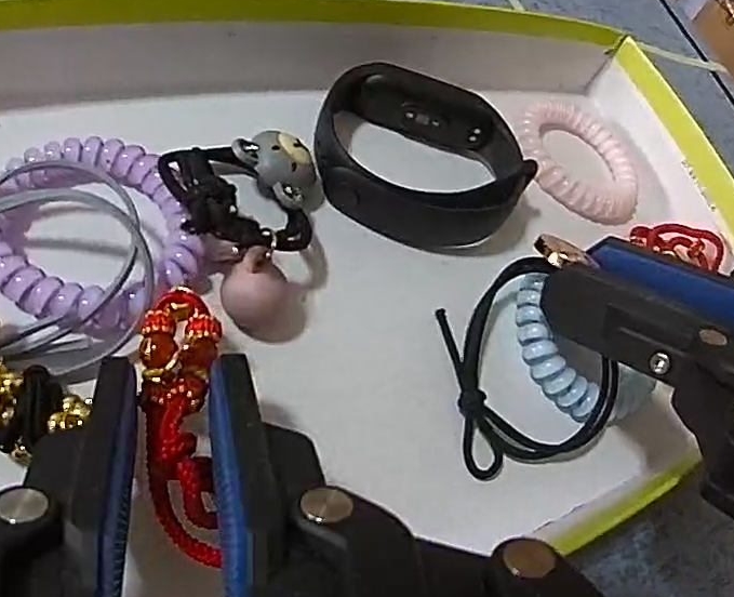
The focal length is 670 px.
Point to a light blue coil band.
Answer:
(548, 348)

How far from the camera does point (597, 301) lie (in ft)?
0.509

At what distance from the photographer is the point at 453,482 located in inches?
6.02

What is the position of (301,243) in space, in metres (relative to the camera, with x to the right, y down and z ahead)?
(-0.015, -0.013, 0.153)

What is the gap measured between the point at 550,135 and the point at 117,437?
0.197 meters

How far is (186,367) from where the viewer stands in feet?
0.405

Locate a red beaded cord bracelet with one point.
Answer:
(181, 435)

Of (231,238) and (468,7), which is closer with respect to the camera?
(231,238)

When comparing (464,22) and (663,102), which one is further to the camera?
(663,102)

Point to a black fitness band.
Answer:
(418, 154)

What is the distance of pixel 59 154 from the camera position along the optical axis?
14.4 centimetres

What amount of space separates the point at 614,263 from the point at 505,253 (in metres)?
0.036

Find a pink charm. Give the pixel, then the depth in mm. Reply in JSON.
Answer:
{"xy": [267, 300], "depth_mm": 141}

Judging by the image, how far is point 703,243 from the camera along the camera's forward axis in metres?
0.222

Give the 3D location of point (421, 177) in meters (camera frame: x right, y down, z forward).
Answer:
(0.017, -0.035, 0.197)

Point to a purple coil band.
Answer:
(62, 240)

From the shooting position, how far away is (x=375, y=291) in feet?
0.556

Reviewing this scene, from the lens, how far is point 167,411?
4.61 inches

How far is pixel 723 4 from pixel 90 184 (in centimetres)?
75.3

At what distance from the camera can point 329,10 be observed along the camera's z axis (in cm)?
17.9

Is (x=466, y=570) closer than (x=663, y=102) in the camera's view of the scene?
Yes

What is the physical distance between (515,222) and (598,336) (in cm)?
5.9
